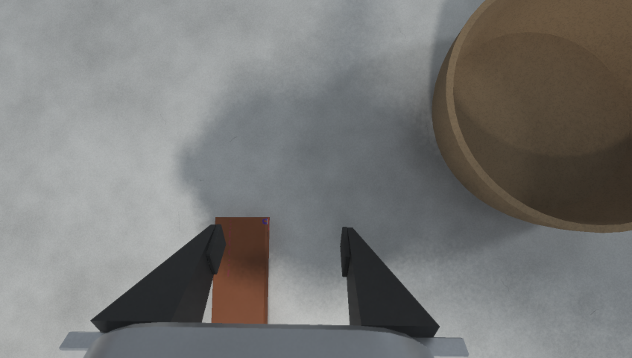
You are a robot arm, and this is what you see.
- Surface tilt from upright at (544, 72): 90 degrees
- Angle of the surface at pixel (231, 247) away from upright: 90 degrees
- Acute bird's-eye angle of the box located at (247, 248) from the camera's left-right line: 90 degrees
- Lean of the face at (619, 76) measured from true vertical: 25 degrees
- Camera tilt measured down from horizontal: 83 degrees
